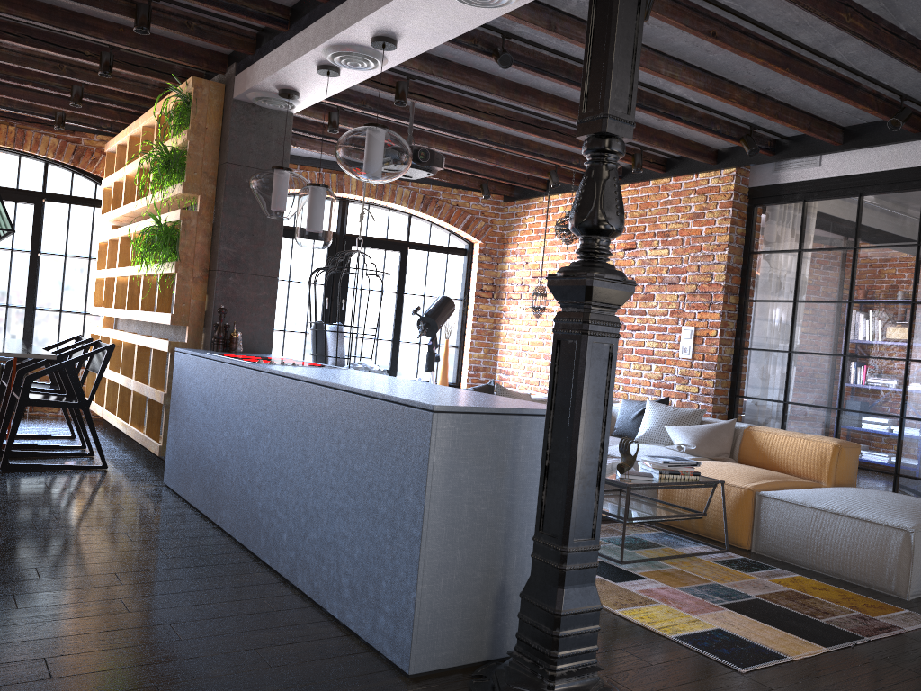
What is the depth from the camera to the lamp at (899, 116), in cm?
468.1
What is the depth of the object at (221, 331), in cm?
486.4
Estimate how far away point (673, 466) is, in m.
4.415
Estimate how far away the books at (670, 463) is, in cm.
440.6
